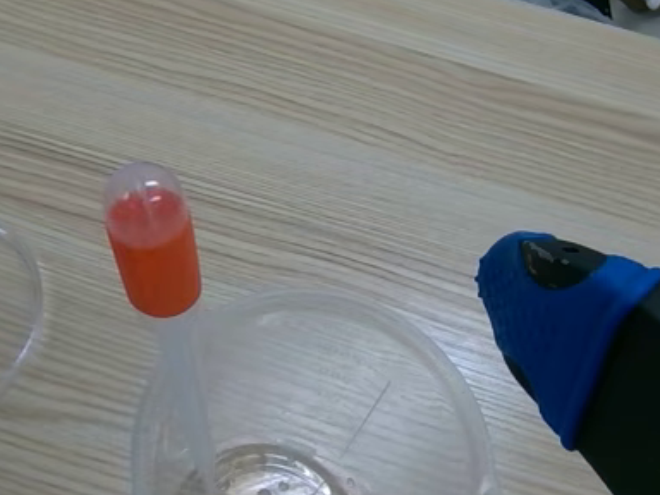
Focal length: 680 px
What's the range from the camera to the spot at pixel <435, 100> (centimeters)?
Approx. 34.8cm
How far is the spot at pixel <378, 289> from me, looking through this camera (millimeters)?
Approx. 278mm
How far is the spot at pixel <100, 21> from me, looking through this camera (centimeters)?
Approx. 33.5cm
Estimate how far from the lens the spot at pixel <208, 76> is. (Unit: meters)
Approx. 0.327m
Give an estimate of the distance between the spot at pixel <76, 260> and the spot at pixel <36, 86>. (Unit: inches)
Approx. 3.9in
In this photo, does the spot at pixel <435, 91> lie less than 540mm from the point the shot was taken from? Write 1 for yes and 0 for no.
1
